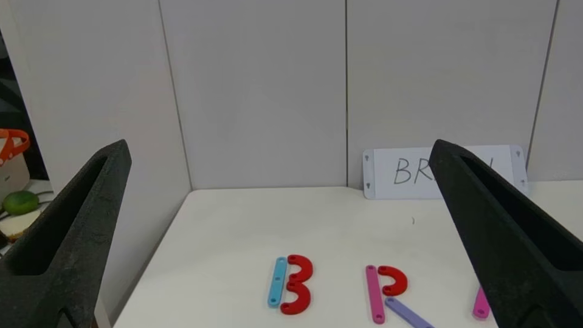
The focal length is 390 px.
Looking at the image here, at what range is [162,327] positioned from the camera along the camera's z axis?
0.600m

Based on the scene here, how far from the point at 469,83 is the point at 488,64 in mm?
50

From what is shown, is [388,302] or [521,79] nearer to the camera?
[388,302]

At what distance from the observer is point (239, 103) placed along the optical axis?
2.990 ft

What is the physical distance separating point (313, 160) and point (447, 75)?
1.124 feet

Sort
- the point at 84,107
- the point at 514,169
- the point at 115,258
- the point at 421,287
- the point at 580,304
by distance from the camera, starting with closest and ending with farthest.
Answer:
the point at 580,304
the point at 84,107
the point at 421,287
the point at 115,258
the point at 514,169

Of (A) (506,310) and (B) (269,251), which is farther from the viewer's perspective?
(B) (269,251)

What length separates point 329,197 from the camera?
0.938 m

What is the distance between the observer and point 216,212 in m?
0.909

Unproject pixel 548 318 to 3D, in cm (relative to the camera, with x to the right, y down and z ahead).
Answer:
(4.9, 3.0, 8.1)

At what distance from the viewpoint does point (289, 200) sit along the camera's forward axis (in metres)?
0.937

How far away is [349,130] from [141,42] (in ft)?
1.616

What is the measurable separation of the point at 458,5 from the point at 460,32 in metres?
0.053

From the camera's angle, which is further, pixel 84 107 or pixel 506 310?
pixel 84 107

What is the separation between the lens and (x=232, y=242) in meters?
0.799

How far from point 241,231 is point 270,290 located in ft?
0.665

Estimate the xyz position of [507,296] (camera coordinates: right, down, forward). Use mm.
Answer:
(48, 30, 93)

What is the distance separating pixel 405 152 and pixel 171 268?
0.568 metres

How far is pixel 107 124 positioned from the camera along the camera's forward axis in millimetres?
675

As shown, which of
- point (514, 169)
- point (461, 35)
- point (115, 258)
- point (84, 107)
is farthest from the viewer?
point (514, 169)

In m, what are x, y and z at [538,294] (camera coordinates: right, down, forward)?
(0.049, 0.026, 0.083)

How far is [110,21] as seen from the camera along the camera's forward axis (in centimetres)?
67.4

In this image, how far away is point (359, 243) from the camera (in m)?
0.774
